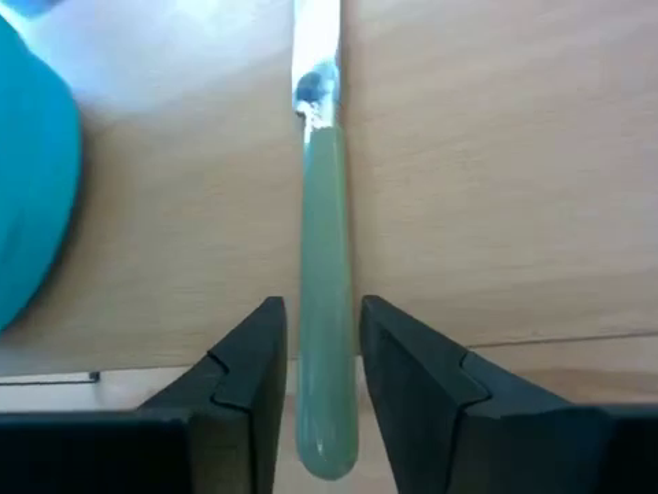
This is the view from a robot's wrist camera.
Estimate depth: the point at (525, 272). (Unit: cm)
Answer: around 11.2 cm
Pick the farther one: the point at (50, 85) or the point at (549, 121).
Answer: the point at (50, 85)
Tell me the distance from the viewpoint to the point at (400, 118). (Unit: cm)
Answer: around 13.4 cm
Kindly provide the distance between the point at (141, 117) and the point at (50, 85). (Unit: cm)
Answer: around 3.6 cm
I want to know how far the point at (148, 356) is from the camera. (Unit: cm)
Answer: around 15.4 cm
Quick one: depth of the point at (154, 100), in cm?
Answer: around 17.9 cm
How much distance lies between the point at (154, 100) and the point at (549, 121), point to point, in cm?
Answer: around 14.5 cm
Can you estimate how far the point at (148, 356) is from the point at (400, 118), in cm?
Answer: around 11.6 cm
